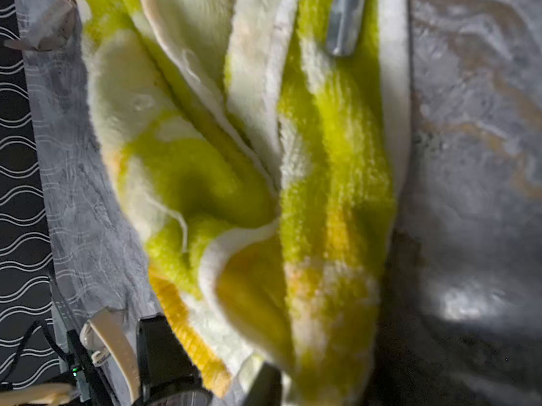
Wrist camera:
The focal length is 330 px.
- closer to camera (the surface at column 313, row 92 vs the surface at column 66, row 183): The surface at column 313, row 92.
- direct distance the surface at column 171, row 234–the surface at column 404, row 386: 7.7 cm.
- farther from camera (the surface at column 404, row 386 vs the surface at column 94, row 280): The surface at column 94, row 280.
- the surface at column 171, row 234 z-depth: 9.2 cm.
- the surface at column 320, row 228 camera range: 7.7 cm.
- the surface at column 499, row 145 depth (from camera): 6.2 cm.
